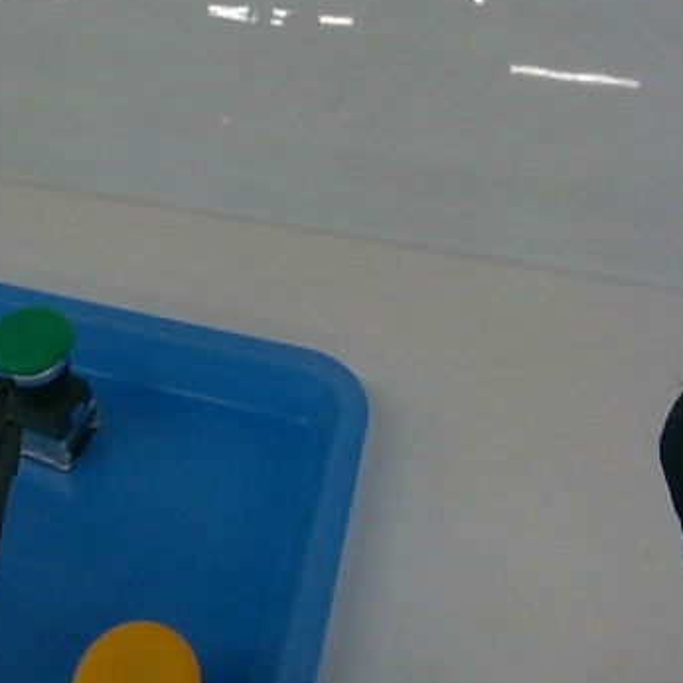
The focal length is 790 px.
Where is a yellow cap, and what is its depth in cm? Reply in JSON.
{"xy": [139, 658], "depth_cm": 24.6}
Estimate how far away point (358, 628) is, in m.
0.329
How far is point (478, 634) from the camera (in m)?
0.330
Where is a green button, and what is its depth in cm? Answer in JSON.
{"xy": [28, 342], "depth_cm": 34.3}
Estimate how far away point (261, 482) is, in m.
0.381
